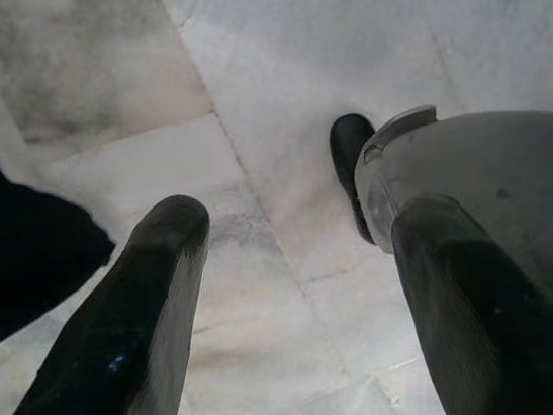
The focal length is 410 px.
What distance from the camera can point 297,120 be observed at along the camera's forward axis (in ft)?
1.886

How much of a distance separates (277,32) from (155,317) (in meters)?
0.553

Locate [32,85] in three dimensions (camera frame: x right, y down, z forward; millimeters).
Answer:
(-363, -182, 595)

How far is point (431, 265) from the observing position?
0.080 meters

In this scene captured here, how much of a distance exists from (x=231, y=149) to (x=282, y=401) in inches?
16.68

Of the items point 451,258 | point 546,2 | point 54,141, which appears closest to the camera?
point 451,258

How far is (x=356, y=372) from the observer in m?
0.658

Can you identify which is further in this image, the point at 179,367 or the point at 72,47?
the point at 72,47

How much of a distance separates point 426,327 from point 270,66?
52.5 centimetres

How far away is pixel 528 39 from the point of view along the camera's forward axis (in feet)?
1.762

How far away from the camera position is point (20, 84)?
59.7 centimetres

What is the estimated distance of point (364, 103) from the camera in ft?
1.849

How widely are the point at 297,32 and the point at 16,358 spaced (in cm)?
72.3

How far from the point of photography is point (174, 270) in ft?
0.229

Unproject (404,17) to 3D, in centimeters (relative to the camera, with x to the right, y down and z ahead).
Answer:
(17.0, -25.2, 53.8)

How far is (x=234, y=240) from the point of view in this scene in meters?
0.621

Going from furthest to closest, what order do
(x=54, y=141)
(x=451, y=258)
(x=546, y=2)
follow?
(x=54, y=141) → (x=546, y=2) → (x=451, y=258)

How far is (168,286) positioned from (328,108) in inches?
20.94

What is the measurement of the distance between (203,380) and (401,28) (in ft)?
2.019

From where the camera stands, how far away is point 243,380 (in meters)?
0.676

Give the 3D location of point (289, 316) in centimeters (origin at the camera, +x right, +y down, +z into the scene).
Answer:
(2.1, 17.1, 64.4)

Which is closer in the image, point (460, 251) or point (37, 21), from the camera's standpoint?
point (460, 251)

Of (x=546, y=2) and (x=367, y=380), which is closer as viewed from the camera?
(x=546, y=2)
